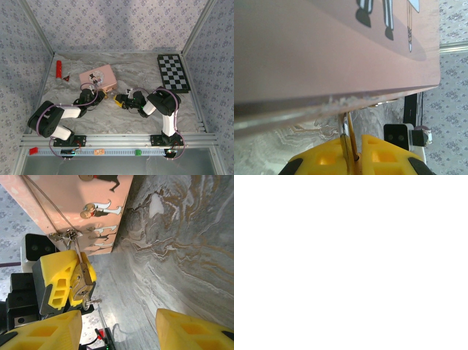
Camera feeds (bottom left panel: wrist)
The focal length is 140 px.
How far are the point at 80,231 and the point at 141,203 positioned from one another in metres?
0.073

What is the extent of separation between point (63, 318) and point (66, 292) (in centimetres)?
7.5

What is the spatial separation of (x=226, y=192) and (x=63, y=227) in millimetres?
136

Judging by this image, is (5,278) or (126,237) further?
(5,278)

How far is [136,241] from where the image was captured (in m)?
0.157

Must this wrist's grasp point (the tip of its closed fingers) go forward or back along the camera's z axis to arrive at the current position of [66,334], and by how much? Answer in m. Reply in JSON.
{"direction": "back", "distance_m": 0.025}

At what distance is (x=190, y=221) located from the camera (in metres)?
0.079

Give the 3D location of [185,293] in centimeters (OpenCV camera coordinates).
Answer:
(4.3, 1.9, 9.0)

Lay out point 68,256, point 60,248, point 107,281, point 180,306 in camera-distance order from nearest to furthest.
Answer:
point 180,306 < point 68,256 < point 60,248 < point 107,281

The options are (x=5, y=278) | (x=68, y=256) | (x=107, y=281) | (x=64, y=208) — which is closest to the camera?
(x=64, y=208)

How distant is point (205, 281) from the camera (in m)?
0.075

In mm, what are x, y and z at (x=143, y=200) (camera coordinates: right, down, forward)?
(24, -57, 130)

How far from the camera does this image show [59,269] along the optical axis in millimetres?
135

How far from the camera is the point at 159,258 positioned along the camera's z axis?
0.378 feet

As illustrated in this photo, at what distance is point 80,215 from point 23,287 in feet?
0.364

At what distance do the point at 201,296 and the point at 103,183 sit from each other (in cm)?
9.8

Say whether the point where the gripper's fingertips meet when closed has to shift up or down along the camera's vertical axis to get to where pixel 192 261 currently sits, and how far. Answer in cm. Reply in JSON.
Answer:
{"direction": "up", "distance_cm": 3.6}

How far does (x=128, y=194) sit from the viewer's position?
0.534 feet

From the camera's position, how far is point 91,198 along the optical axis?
0.376 feet

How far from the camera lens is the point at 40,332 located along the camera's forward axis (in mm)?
71

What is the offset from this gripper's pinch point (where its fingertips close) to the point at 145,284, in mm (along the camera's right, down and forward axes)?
(28, -13, 53)

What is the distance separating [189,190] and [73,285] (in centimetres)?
12.0

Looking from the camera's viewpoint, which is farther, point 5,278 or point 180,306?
point 5,278

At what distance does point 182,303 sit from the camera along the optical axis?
0.309 feet

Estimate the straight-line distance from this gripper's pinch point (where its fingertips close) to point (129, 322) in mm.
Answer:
138

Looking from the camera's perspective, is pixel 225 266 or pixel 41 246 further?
pixel 41 246

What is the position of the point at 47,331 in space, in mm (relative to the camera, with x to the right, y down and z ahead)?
(-36, 35, 72)
